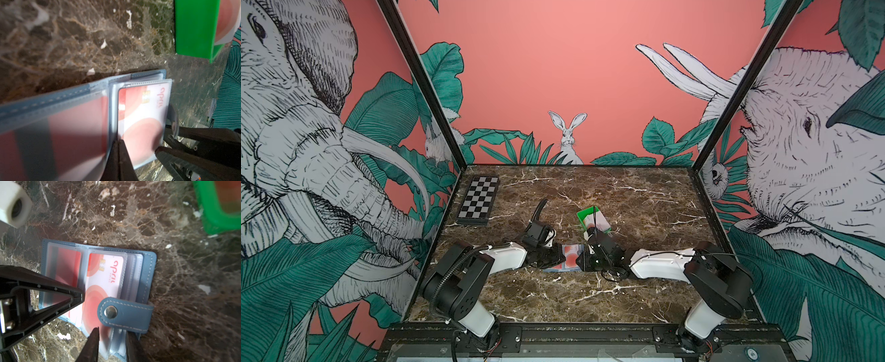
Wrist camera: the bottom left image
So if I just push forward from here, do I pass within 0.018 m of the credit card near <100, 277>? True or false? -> False
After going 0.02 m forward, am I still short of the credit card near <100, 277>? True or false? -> True
